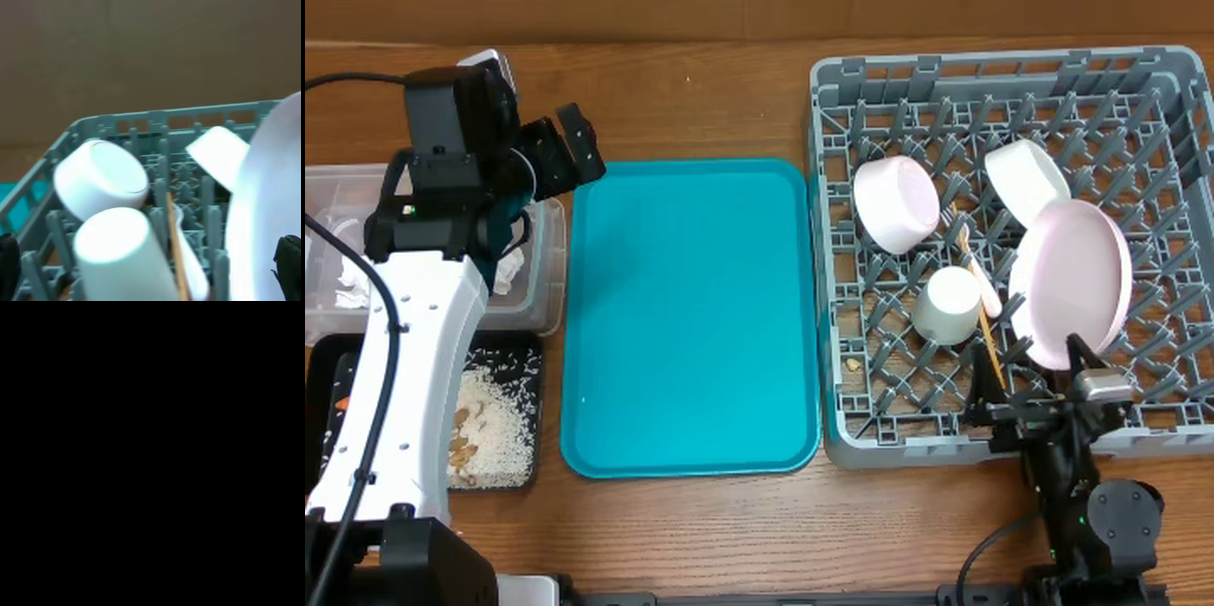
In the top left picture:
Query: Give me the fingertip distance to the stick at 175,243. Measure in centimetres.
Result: 19.3
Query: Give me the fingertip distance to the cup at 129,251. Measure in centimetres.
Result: 8.7
